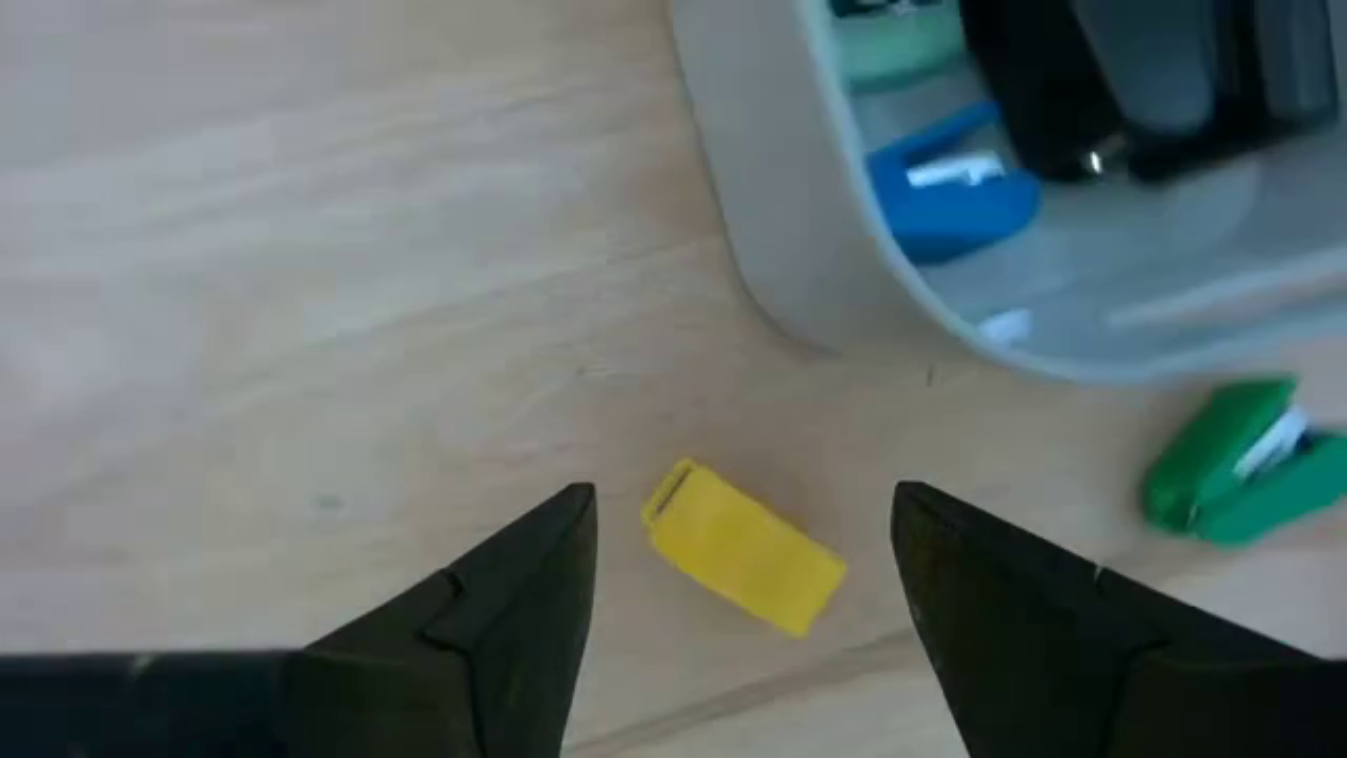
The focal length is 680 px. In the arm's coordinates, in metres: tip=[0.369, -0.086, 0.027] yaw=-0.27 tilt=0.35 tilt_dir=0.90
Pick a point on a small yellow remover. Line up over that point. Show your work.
Small yellow remover: at (741, 550)
Spot straight below the gripper: (720, 485)
Offset right in the image ≈ 0.004 m
Offset up in the image ≈ -0.012 m
Image right, in the arm's axes = (cos(yaw), sin(yaw)) = (cos(-0.27), sin(-0.27)) = (0.964, -0.267)
Image up, in the arm's axes = (-sin(yaw), cos(yaw)) = (0.267, 0.964)
Move = offset right * image right + offset up * image up = 0.004 * (0.964, -0.267) + (-0.012) * (0.267, 0.964) = (0.001, -0.013) m
New position = tip + move = (0.369, -0.086) + (0.001, -0.013) = (0.370, -0.099) m
Length of the move = sqrt(0.001^2 + (-0.013)^2) = 0.013 m
Lined up before moving (within 0.02 m)? 0.013 < 0.02, so yes
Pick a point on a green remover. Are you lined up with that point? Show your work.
Green remover: at (1247, 457)
Spot straight below the gripper: (720, 485)
Offset right in the image ≈ 0.116 m
Offset up in the image ≈ 0.002 m
Image right, in the arm's axes = (cos(yaw), sin(yaw)) = (cos(-0.27), sin(-0.27)) = (0.964, -0.267)
Image up, in the arm's axes = (-sin(yaw), cos(yaw)) = (0.267, 0.964)
Move = offset right * image right + offset up * image up = 0.116 * (0.964, -0.267) + 0.002 * (0.267, 0.964) = (0.112, -0.029) m
New position = tip + move = (0.369, -0.086) + (0.112, -0.029) = (0.481, -0.115) m
Length of the move = sqrt(0.112^2 + (-0.029)^2) = 0.116 m
Lined up (within 0.02 m)? 0.116 >= 0.02, so no
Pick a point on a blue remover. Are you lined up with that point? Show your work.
Blue remover: at (952, 194)
Spot straight below the gripper: (720, 485)
Offset right in the image ≈ 0.044 m
Offset up in the image ≈ 0.055 m
Image right, in the arm's axes = (cos(yaw), sin(yaw)) = (cos(-0.27), sin(-0.27)) = (0.964, -0.267)
Image up, in the arm's axes = (-sin(yaw), cos(yaw)) = (0.267, 0.964)
Move = offset right * image right + offset up * image up = 0.044 * (0.964, -0.267) + 0.055 * (0.267, 0.964) = (0.057, 0.041) m
New position = tip + move = (0.369, -0.086) + (0.057, 0.041) = (0.426, -0.045) m
Length of the move = sqrt(0.057^2 + 0.041^2) = 0.070 m
Lined up (within 0.02 m)? 0.070 >= 0.02, so no
